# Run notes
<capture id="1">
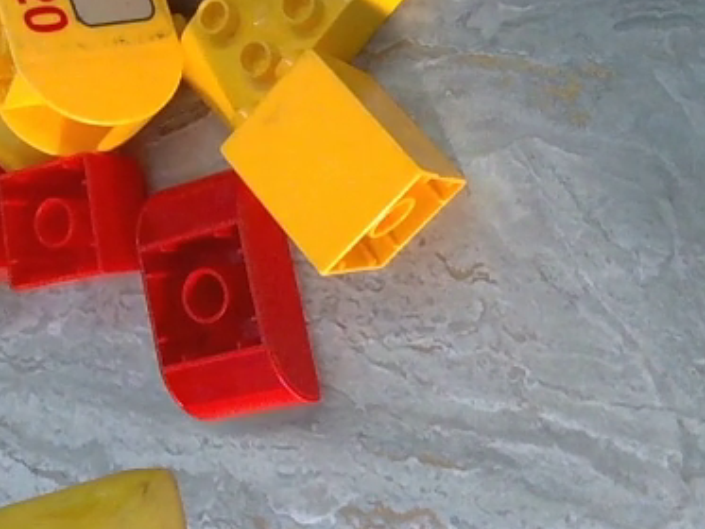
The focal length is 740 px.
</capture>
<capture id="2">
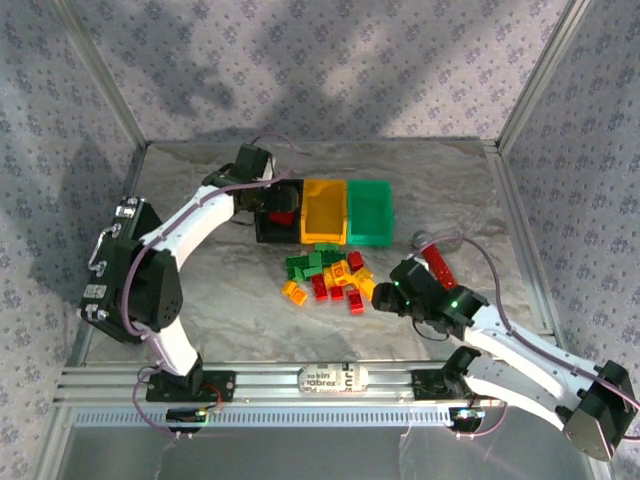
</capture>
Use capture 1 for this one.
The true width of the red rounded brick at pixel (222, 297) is 0.036 metres.
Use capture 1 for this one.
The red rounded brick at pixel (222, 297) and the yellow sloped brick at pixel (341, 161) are 0.050 metres apart.
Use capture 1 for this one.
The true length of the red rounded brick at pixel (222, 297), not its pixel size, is 0.059 metres.
